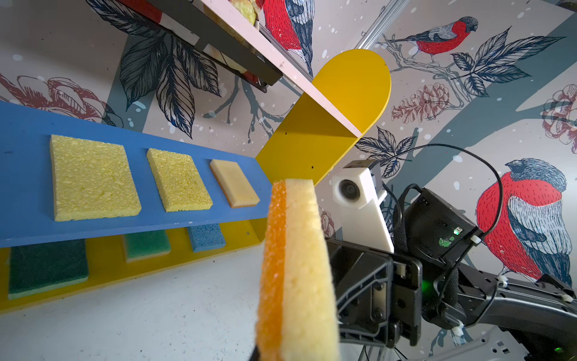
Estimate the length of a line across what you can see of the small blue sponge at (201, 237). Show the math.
Real size ≈ 7.5 cm
Edge pixels: (190, 240), (222, 234)
Size in the image = √((222 - 190)² + (240 - 234)²) = 33 px
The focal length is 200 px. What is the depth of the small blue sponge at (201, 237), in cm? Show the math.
Depth = focal length × real size / size in the image = 200 × 7.5 / 33 = 45.5 cm
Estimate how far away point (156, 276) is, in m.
0.374
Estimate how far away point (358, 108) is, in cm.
46.0
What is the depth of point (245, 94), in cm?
68.5
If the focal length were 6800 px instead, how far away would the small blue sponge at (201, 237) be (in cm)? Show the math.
Depth = focal length × real size / size in the image = 6800 × 7.5 / 33 = 1545.5 cm
